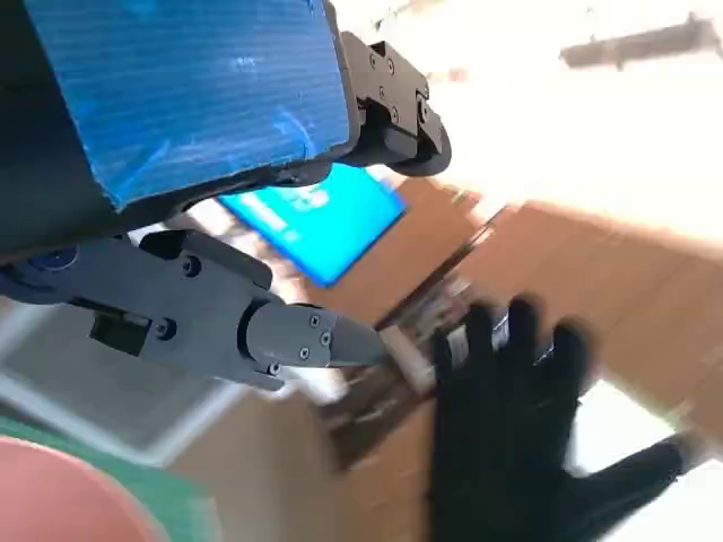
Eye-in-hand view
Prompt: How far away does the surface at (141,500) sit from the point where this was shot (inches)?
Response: 17.4 inches.

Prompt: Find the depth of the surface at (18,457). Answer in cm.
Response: 26.2 centimetres.

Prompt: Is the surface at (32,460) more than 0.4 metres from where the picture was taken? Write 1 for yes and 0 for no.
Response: 0

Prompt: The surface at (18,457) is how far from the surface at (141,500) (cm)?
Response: 21.8 centimetres.

